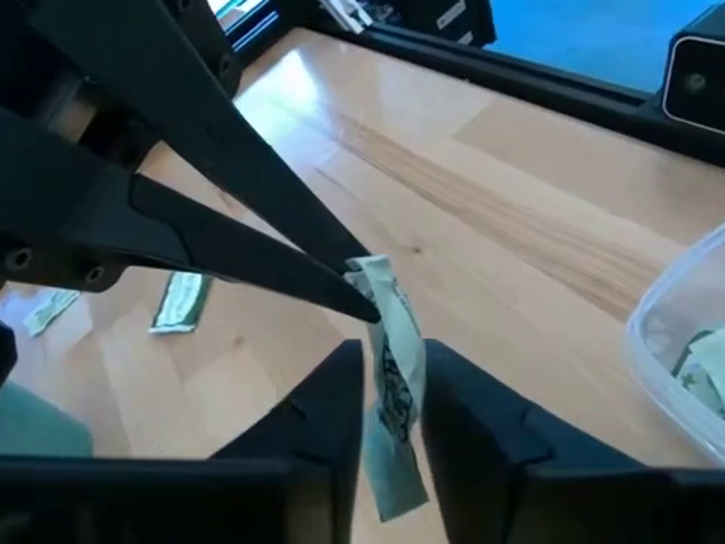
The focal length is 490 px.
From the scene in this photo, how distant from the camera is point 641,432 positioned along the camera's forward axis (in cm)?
19.3

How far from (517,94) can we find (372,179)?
112 millimetres

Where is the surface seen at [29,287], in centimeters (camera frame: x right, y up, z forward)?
(-31.6, -1.5, 44.0)

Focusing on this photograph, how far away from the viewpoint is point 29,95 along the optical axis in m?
0.094

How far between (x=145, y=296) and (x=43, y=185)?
30.3cm

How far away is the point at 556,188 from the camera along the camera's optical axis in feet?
0.908

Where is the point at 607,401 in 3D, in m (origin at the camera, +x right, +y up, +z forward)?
(0.099, -0.053, 0.204)

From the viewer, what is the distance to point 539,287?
24.5cm

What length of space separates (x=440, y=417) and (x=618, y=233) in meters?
0.203

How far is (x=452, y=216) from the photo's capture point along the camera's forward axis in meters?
0.293

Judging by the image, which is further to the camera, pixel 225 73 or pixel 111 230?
pixel 225 73

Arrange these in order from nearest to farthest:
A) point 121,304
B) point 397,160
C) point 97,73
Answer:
point 97,73 < point 397,160 < point 121,304

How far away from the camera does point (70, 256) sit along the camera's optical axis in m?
0.105

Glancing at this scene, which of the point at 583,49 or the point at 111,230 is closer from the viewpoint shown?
the point at 111,230

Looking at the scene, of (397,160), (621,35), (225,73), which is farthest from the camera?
(621,35)

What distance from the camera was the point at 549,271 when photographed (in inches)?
9.79

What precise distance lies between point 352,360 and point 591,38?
5.112 ft

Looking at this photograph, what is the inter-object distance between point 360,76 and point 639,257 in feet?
0.928

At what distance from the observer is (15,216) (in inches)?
3.20

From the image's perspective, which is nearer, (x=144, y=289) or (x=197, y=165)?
(x=197, y=165)

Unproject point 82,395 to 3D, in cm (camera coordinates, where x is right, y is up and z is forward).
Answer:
(-19.7, -8.7, 32.8)

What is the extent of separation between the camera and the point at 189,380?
0.976 feet

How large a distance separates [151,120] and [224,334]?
23.6 cm
